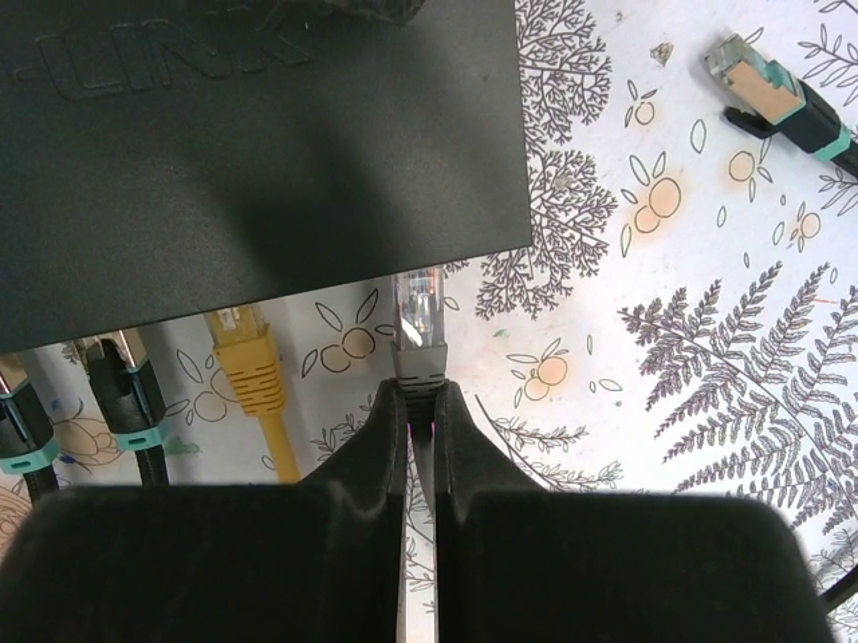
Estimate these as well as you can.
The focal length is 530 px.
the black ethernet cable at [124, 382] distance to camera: 12.2cm
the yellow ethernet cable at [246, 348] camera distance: 12.6cm
